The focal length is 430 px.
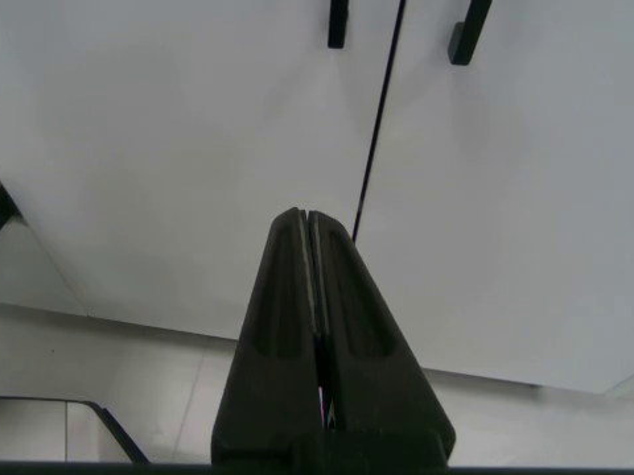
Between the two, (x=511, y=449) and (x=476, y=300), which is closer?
(x=476, y=300)

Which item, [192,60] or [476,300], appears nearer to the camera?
[192,60]

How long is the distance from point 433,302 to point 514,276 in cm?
9.2

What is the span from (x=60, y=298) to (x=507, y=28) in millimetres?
642

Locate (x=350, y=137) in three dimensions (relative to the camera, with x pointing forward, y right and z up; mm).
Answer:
(341, 25, 78)

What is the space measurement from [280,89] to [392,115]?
0.08m

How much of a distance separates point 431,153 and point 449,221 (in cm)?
8.2

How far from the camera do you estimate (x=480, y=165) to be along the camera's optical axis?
0.35 metres

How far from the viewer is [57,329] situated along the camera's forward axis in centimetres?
72.3

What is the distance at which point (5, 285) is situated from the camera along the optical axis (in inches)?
23.37

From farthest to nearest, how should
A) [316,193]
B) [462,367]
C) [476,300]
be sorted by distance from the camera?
1. [462,367]
2. [476,300]
3. [316,193]

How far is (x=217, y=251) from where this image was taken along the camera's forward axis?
0.47 m

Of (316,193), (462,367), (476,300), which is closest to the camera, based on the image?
(316,193)

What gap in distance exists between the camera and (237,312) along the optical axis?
0.58 metres

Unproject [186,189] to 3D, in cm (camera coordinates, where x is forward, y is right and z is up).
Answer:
(40.2, -12.5, 4.6)

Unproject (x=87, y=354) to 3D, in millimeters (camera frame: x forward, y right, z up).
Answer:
(701, -393, -201)

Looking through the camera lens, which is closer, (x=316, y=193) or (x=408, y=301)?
(x=316, y=193)

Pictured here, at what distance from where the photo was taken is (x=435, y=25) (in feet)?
0.89

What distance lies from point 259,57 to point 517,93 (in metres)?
0.17

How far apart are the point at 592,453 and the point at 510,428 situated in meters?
0.12

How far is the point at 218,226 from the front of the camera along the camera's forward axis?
44.1 centimetres

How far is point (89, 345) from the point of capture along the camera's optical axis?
0.71m

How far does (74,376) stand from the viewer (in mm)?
676
